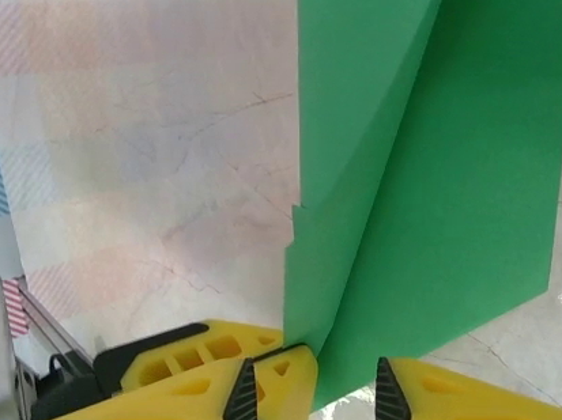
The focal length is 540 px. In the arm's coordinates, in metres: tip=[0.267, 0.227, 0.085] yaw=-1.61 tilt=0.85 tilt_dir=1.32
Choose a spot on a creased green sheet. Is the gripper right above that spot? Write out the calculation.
Creased green sheet: at (453, 246)
Spot straight below the gripper: (526, 259)
Offset right in the picture ≈ -0.022 m
Offset up in the picture ≈ -0.003 m
Picture right, in the arm's axes = (cos(yaw), sin(yaw)) = (cos(-1.61), sin(-1.61)) = (-0.039, -0.999)
Picture up, in the arm's axes = (-sin(yaw), cos(yaw)) = (0.999, -0.039)
Move = offset right × picture right + offset up × picture up = -0.022 × (-0.039, -0.999) + (-0.003) × (0.999, -0.039) = (-0.002, 0.022) m
New position = tip + move = (0.267, 0.227) + (-0.002, 0.022) = (0.265, 0.249) m
Length of the move = √((-0.002)² + 0.022²) = 0.022 m
Lined up (within 0.02 m)? 0.022 ≥ 0.02, so no
